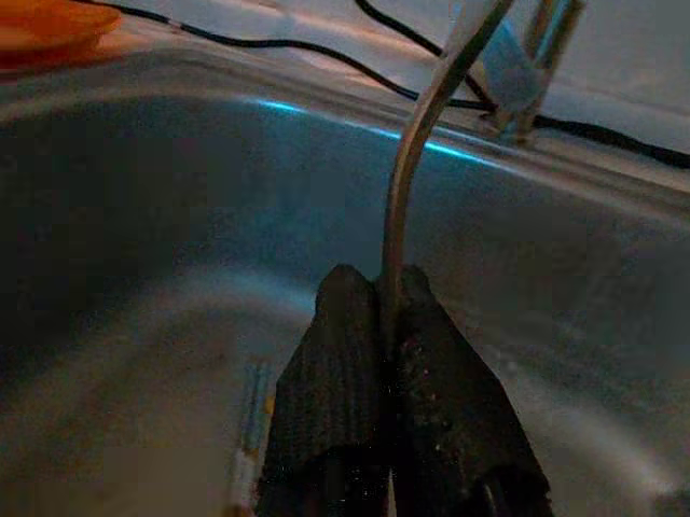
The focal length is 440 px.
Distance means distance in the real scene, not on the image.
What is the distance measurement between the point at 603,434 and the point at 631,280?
0.121 meters

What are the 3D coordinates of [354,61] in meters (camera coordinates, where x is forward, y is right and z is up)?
(0.352, 0.008, 0.155)

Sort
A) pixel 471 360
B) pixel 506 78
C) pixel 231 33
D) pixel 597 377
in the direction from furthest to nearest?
1. pixel 231 33
2. pixel 597 377
3. pixel 506 78
4. pixel 471 360

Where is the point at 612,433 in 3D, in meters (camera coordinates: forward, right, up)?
(0.307, 0.194, -0.133)

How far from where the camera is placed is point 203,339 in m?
0.329

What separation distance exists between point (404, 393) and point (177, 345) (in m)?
0.294

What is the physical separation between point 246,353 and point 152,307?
7.9cm

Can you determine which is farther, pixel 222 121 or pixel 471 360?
pixel 222 121

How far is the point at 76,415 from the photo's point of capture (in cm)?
26.4

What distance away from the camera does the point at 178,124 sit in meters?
0.285

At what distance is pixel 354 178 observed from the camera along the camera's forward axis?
30.5 cm

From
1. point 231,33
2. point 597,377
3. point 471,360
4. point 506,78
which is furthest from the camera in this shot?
point 231,33

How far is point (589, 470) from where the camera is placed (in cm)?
30.3

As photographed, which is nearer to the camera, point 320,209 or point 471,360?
point 471,360

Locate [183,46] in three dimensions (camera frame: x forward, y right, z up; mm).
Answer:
(349, -132, 167)

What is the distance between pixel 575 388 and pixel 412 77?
0.271 metres

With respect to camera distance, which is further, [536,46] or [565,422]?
[565,422]

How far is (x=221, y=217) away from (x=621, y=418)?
1.076 feet

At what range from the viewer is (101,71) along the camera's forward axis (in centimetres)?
27.5

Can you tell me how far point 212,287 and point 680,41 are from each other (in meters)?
0.382

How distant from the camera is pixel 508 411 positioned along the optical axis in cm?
6.0

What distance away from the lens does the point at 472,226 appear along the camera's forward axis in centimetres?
29.7

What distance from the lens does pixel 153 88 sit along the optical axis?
0.276 meters
